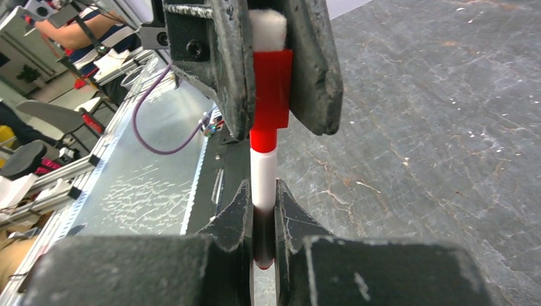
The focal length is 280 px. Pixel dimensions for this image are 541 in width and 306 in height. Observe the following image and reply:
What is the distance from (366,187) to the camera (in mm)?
339

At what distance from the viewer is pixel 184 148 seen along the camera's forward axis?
1.942 ft

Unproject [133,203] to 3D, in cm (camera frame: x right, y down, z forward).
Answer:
(-27.2, 9.9, 55.1)

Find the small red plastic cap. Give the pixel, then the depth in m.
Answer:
(270,83), 0.071 m

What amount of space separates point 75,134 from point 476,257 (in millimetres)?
3722

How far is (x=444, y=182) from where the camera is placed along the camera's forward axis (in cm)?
29.9

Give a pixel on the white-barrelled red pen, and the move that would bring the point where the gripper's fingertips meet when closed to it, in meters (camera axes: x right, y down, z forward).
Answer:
(263, 171), offset (0.000, -0.010, -0.050)

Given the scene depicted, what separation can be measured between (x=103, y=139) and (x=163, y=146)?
1.127ft

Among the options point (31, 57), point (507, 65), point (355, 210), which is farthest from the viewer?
point (31, 57)

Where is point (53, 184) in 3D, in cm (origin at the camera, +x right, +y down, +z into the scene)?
(-62.7, 8.9, 79.3)

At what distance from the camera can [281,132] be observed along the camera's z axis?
1.576 feet

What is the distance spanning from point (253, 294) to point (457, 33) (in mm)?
528

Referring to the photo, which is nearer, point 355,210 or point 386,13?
point 355,210

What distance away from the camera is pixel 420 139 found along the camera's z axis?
0.35m

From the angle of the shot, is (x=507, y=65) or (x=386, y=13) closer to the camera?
(x=507, y=65)

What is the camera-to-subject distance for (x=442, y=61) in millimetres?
411

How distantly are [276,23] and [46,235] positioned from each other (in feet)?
2.63

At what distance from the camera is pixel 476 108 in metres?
0.34

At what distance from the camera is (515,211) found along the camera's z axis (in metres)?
0.25
